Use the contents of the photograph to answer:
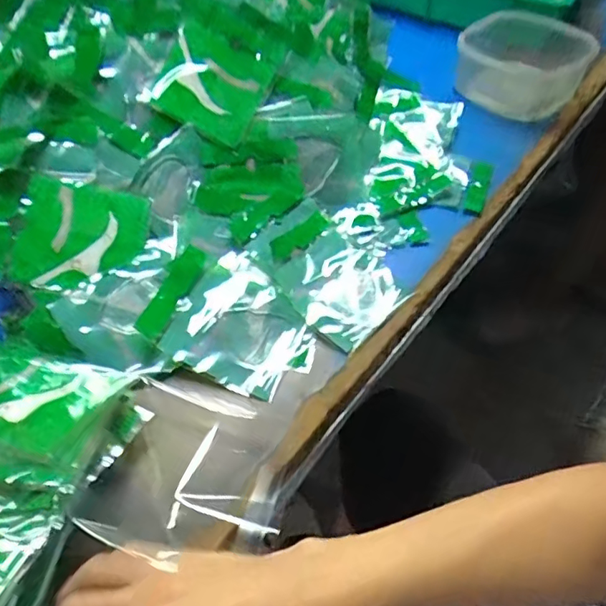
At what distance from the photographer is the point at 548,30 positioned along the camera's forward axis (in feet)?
2.51

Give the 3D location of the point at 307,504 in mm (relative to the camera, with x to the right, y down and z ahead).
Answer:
(10, 420, 1082)

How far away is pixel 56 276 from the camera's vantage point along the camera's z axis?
44.9cm

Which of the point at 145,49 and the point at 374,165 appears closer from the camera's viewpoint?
the point at 145,49

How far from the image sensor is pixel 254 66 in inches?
21.77

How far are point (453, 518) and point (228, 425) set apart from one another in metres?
0.18

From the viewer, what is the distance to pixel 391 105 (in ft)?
2.21

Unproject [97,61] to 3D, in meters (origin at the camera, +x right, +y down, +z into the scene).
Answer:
(-0.202, -0.237, 0.511)

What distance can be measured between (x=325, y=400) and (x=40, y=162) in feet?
1.10

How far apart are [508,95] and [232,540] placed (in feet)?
2.15

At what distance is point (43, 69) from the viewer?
488mm

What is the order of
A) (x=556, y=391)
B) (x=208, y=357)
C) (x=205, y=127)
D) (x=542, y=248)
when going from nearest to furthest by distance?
(x=208, y=357)
(x=205, y=127)
(x=556, y=391)
(x=542, y=248)

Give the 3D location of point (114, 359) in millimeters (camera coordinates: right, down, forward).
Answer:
(-159, 48, 439)

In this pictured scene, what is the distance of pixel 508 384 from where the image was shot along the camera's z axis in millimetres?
1230

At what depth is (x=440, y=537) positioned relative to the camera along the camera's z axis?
1.028 feet

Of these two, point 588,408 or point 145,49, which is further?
point 588,408

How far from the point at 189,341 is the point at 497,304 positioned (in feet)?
3.67

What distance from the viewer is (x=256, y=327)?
466mm

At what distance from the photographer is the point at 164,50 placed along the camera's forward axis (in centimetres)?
53.9

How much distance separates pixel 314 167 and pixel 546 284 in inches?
44.29

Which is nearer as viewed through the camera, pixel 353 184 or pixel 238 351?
pixel 238 351

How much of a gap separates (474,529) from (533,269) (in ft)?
4.10

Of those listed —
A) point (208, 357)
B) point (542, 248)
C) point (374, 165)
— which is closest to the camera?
point (208, 357)
